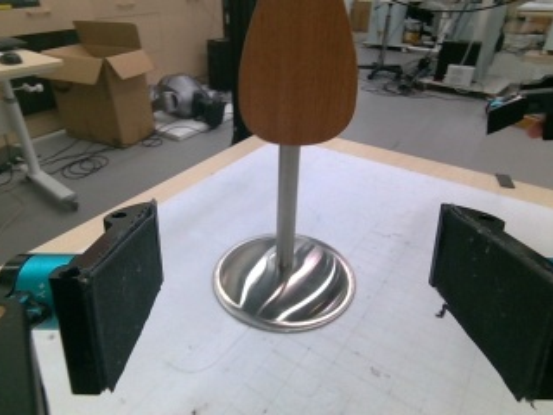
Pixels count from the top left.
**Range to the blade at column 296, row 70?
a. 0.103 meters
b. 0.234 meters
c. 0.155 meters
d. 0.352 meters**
b

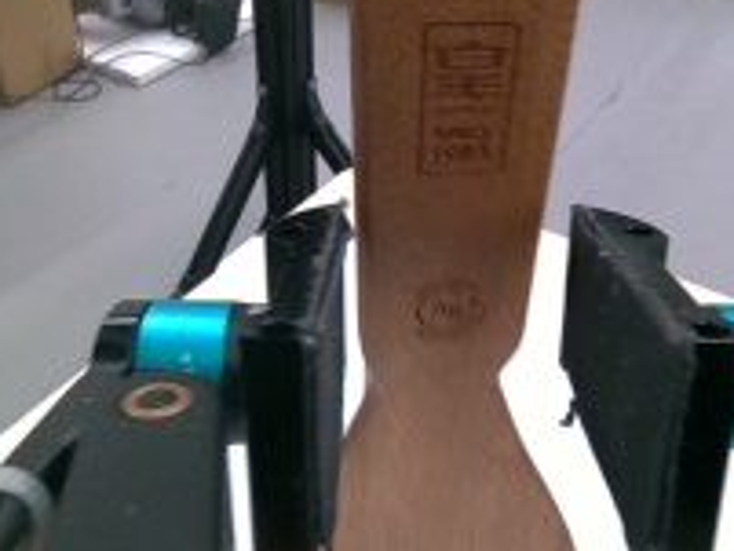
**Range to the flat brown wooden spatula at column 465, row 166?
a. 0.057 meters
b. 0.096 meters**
b

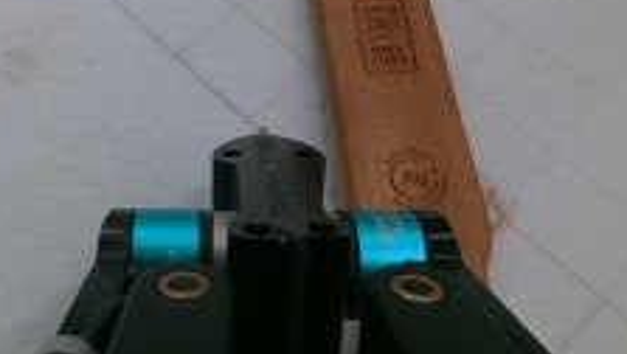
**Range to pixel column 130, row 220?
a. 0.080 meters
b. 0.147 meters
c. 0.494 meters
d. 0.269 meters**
a

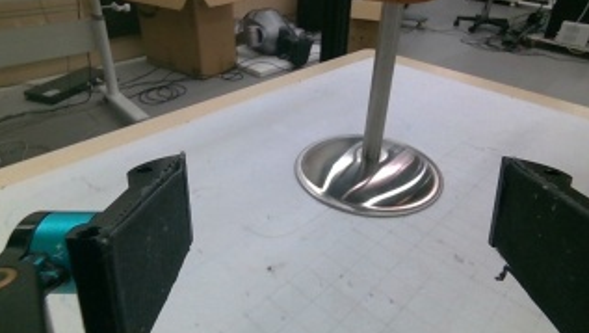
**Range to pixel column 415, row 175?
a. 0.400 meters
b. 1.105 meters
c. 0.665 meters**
a

